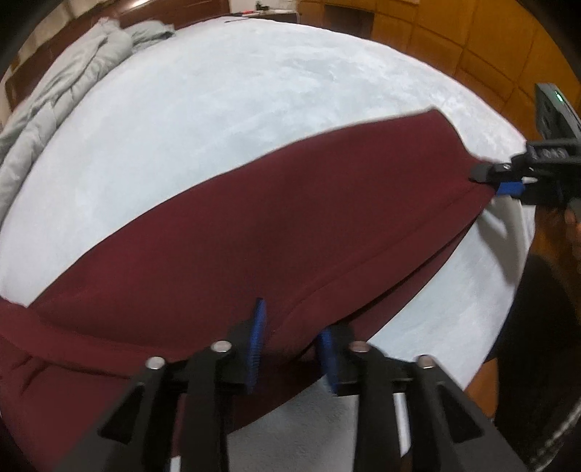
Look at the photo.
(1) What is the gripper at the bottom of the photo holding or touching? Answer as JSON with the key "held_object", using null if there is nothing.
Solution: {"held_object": "dark red cloth"}
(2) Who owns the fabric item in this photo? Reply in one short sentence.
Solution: I can't tell who owns it from the photo.
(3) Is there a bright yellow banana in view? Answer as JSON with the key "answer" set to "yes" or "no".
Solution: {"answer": "no"}
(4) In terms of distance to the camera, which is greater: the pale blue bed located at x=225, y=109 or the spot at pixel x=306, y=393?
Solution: The pale blue bed located at x=225, y=109
